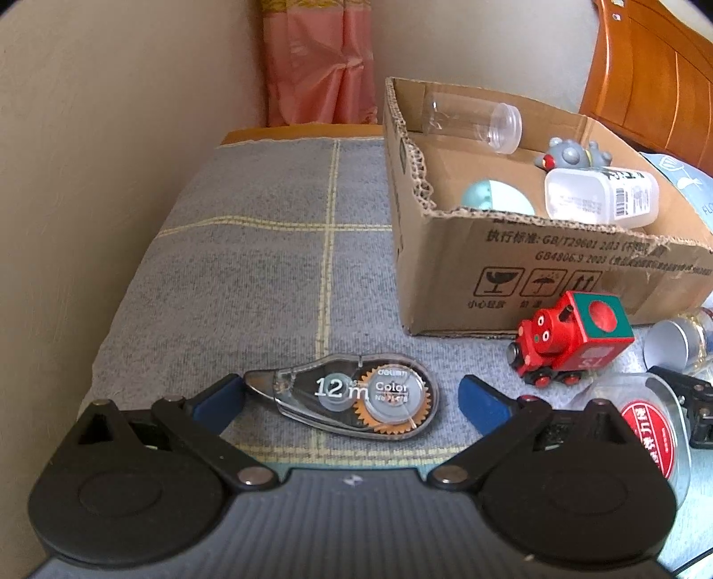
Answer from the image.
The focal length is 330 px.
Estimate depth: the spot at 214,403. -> Roughly 10.6 centimetres.
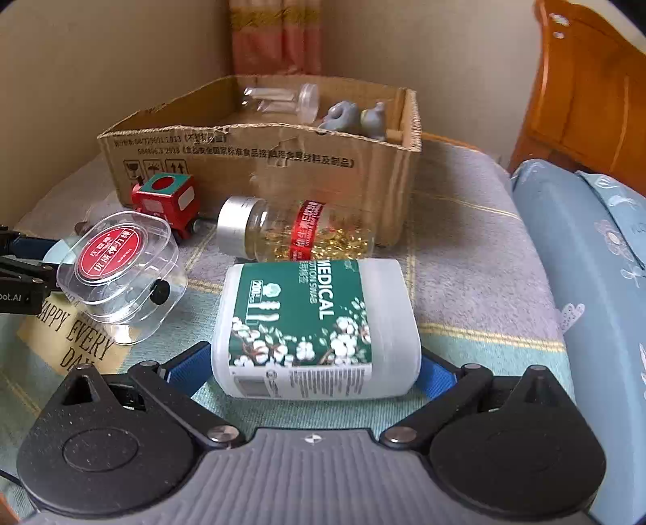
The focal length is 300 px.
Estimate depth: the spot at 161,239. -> Roughly 15.0 centimetres.
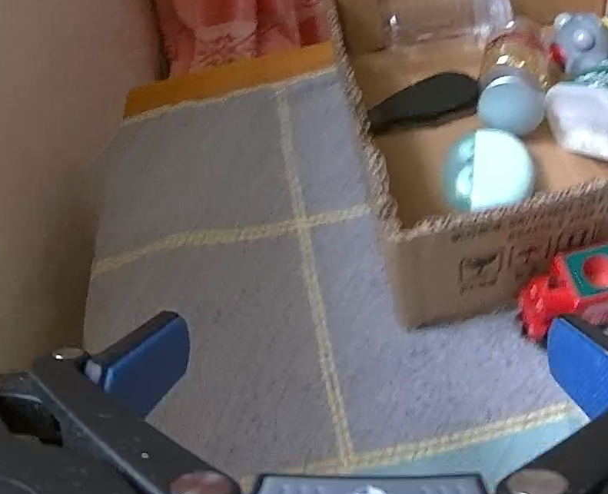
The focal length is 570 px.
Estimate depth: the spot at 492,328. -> Roughly 26.9 centimetres.
